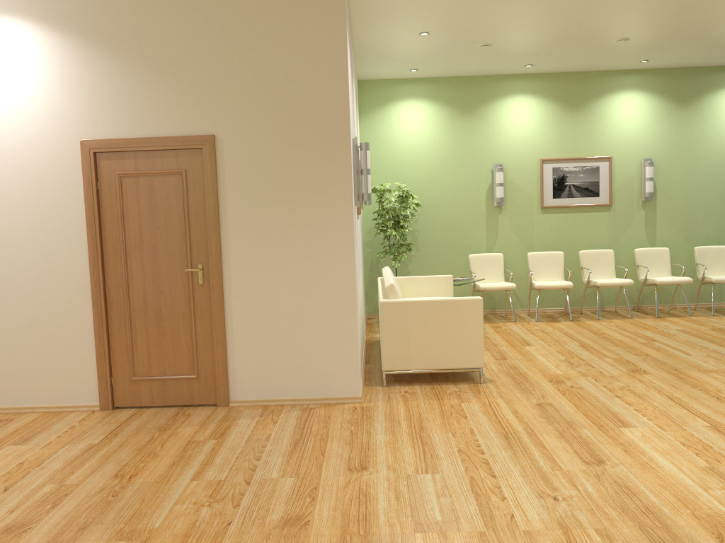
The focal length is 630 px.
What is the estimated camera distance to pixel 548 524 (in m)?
2.92

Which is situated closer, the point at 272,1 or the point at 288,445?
the point at 288,445

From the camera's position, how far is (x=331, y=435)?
13.8 feet

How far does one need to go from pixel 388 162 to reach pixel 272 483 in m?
6.05

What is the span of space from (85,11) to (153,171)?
4.21ft

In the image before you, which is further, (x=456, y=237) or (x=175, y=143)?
(x=456, y=237)

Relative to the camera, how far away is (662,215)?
8833 millimetres

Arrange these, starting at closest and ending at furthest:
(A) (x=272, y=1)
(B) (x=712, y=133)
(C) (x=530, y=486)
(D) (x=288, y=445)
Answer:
(C) (x=530, y=486) → (D) (x=288, y=445) → (A) (x=272, y=1) → (B) (x=712, y=133)

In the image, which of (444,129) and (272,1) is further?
(444,129)

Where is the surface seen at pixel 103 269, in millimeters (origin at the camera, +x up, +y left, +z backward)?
(14, 2023, -4908)

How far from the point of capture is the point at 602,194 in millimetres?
8825

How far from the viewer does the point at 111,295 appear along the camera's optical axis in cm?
492

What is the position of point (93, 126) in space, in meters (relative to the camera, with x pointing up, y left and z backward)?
(1.11, 2.06, -4.79)

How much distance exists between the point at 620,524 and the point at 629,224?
22.1ft

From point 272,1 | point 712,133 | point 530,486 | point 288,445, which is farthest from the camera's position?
point 712,133

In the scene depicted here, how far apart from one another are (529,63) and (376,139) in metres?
2.24

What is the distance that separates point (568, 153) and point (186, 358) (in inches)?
244

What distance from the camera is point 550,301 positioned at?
8.97 metres

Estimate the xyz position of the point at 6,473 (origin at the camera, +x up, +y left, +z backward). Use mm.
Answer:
(-1214, 2136, -3770)

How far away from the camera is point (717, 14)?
6.29 meters

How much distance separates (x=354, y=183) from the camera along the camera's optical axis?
17.1 ft

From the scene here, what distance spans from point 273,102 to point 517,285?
531cm

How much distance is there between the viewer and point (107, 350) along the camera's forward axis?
493 cm
